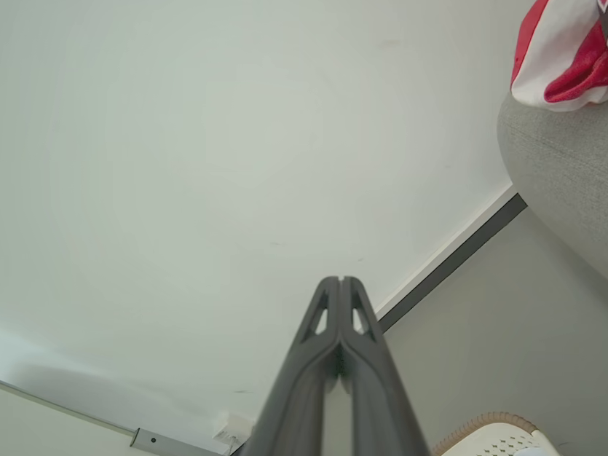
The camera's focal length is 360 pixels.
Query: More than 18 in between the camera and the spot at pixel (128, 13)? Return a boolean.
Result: true
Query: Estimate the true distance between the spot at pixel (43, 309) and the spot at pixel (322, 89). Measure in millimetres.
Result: 811 mm
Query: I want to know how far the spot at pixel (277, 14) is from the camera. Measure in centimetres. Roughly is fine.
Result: 58 cm
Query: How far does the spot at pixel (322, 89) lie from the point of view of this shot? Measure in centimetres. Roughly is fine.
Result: 63 cm
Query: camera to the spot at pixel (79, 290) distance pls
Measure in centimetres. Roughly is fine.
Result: 84 cm
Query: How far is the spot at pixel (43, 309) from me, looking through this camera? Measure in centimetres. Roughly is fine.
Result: 87 cm
